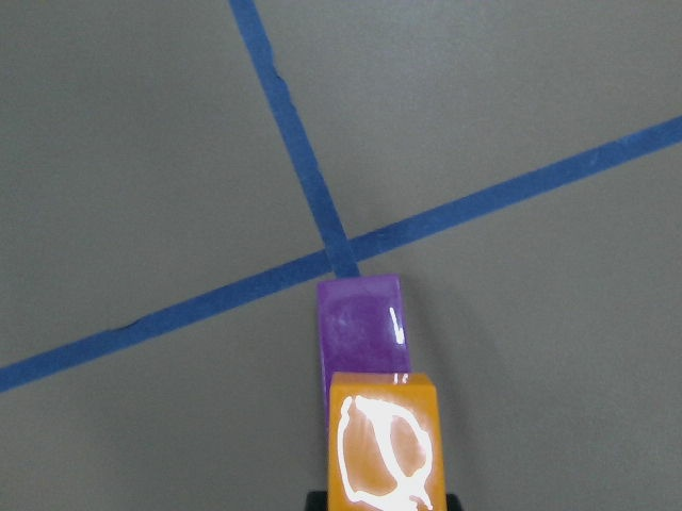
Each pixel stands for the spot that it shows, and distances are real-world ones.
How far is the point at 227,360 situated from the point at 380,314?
69 mm

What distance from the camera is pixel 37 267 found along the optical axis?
21.1 cm

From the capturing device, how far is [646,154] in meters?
0.197

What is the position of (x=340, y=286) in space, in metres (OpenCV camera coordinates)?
(-0.001, 0.013, 0.187)

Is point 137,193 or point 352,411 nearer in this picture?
point 352,411

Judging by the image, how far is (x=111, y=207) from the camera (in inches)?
8.26

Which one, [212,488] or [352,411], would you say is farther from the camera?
[212,488]

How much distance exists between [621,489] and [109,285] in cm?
22.4

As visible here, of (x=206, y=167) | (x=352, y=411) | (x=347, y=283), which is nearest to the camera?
(x=352, y=411)

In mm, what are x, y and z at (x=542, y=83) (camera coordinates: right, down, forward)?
(82, -70, 201)

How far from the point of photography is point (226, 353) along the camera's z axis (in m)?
0.205

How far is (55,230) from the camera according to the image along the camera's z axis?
21.1 centimetres

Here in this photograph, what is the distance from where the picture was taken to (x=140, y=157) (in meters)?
0.210

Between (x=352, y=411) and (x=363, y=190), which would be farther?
(x=363, y=190)

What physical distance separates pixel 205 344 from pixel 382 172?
4.03 inches

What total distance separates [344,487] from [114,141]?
0.550ft

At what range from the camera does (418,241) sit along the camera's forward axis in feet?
0.661

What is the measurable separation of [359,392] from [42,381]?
151 millimetres

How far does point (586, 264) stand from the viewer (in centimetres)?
19.7

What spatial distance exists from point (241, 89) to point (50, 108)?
8.4cm

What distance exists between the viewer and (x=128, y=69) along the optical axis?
21.1cm

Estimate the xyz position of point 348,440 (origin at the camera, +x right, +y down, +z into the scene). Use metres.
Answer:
(0.002, 0.051, 0.134)

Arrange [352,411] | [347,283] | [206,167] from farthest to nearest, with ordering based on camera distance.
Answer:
[206,167] > [347,283] > [352,411]
